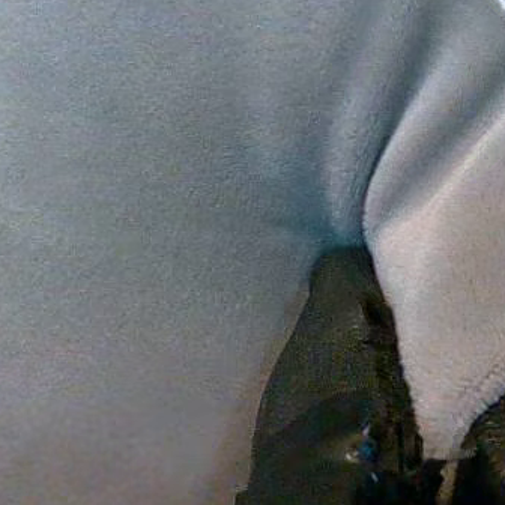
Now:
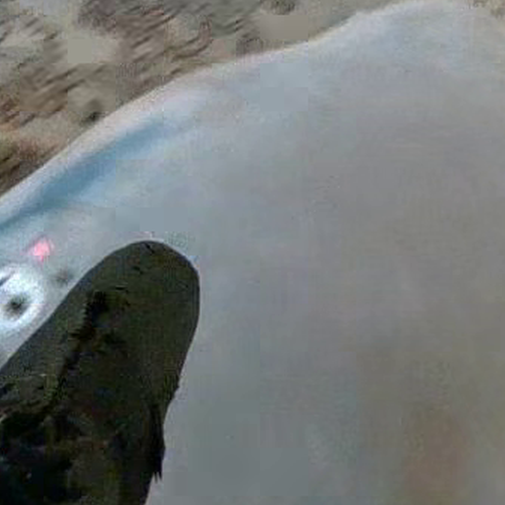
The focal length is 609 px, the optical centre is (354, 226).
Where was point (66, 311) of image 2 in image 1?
on the gripper
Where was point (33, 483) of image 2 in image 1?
on the gripper
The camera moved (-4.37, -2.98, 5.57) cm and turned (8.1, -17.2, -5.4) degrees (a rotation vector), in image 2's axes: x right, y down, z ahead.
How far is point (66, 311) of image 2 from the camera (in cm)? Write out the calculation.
Match in image 1: it moves with the camera, so can't triangulate
Depth by eye ≈ 7.7 cm
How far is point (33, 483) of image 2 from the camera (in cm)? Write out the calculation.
Match in image 1: it moves with the camera, so can't triangulate
Depth by eye ≈ 5.7 cm
